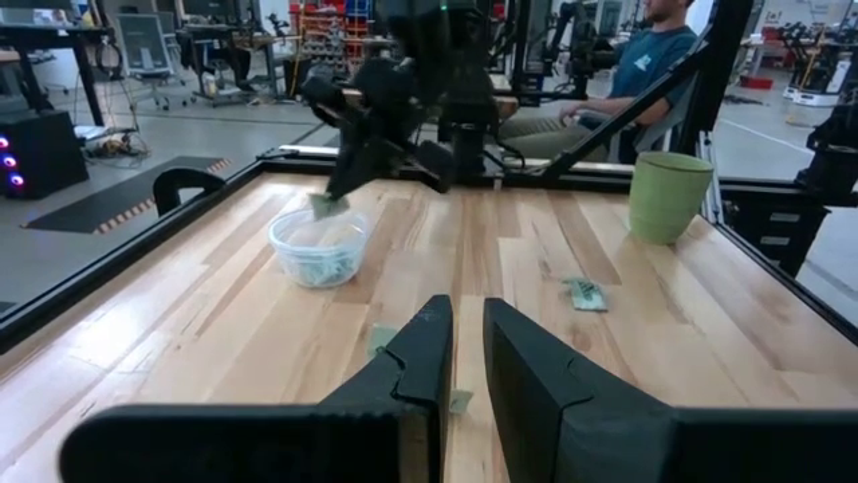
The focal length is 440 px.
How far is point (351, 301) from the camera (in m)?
0.423
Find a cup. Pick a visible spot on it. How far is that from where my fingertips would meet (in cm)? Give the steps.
Where the fingertips would meet: pixel (472, 320), depth ≈ 11.0 cm
Cup: pixel (672, 180), depth ≈ 52.2 cm
Ahead = object depth - fingertip depth = 52.2 - 11.0 = 41.2 cm
Right of the fingertips ≈ 28.0 cm
Down from the fingertips ≈ -9.7 cm
Distance = sqrt(ahead^2 + right^2 + down^2) = sqrt(41.2^2 + 28.0^2 + (-9.7)^2) = 50.7 cm
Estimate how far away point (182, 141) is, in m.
3.538
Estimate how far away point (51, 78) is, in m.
3.458
